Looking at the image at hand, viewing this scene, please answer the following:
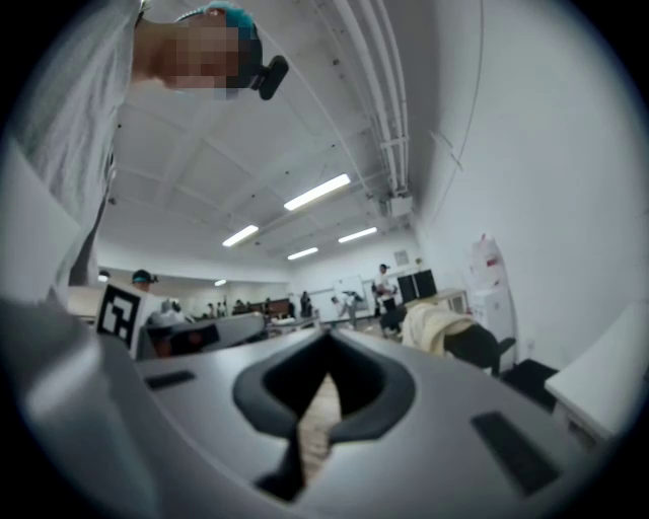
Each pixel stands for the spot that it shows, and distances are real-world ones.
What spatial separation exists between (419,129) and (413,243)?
4.124 meters

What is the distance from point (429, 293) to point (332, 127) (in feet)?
10.805

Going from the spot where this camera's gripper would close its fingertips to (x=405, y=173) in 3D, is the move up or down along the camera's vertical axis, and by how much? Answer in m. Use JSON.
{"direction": "up", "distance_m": 1.379}

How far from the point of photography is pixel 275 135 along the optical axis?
2.042 metres

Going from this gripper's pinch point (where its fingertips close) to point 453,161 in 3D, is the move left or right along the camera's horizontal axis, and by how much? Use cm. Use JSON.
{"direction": "right", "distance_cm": 137.8}

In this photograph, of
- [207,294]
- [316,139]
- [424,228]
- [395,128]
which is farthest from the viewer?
[207,294]

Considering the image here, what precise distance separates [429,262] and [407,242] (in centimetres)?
136.3

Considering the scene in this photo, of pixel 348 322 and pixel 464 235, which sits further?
pixel 348 322

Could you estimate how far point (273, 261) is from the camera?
6.129 m

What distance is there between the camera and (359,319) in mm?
5522

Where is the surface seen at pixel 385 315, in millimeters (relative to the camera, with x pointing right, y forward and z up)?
(777, 1944, -830)

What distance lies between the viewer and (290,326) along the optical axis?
2.739 meters

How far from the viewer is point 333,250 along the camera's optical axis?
620.1cm

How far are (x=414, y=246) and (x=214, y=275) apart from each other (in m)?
6.673

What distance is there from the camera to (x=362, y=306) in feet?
18.059

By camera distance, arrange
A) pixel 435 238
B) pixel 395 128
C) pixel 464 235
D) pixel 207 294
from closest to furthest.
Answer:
pixel 395 128, pixel 464 235, pixel 435 238, pixel 207 294

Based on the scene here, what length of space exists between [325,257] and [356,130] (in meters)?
4.757

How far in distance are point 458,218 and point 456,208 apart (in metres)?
0.139

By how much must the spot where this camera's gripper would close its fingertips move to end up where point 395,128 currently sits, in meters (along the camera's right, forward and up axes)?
(0.797, 1.308, 1.552)

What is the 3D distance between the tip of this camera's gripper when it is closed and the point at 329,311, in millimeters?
6279

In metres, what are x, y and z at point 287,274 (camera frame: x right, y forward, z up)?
(-1.798, 6.485, -0.828)

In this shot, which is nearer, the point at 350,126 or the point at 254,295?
the point at 350,126

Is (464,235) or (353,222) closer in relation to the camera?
(464,235)

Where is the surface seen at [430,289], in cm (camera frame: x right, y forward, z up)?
(180.0, 239.9, -60.9)

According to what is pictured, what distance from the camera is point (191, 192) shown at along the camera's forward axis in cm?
252.7

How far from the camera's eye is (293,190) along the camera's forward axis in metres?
3.421

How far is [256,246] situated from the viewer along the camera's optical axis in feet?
18.410
